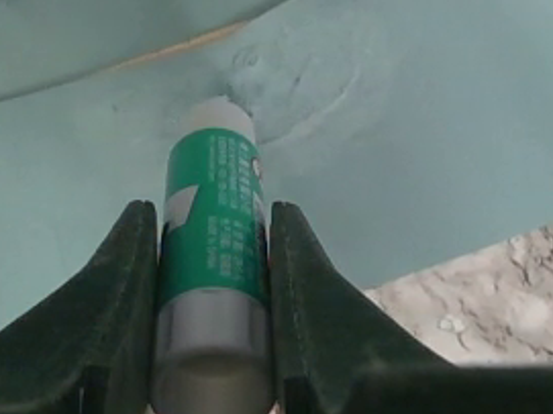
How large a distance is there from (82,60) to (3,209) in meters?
0.048

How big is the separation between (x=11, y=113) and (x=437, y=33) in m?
0.107

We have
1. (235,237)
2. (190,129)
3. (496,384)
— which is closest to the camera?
(496,384)

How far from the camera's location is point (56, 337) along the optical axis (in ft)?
0.280

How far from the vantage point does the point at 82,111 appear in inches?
7.77

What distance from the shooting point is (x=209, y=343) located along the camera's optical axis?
0.378 feet

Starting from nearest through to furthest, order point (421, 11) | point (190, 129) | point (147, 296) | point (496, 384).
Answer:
point (496, 384), point (147, 296), point (190, 129), point (421, 11)

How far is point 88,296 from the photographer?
98 millimetres

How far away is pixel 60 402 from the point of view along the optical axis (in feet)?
0.204

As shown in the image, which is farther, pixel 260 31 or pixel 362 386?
pixel 260 31

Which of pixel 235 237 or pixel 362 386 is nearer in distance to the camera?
pixel 362 386

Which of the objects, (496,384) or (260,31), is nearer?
(496,384)

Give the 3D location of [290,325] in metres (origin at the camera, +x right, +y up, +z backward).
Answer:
(0.002, -0.013, -0.090)

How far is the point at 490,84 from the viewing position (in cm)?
19.6

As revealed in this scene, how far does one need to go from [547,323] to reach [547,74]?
7.5 cm

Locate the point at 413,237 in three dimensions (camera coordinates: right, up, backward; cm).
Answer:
(3.6, -0.8, -21.7)

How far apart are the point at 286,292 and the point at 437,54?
110mm

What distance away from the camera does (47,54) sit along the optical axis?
0.624 feet

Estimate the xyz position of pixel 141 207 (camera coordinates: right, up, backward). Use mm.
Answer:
(-23, 0, -140)

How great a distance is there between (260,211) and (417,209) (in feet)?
0.244

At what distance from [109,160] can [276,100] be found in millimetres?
46

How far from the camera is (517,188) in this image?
210 mm

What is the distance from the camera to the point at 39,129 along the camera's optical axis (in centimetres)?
19.9
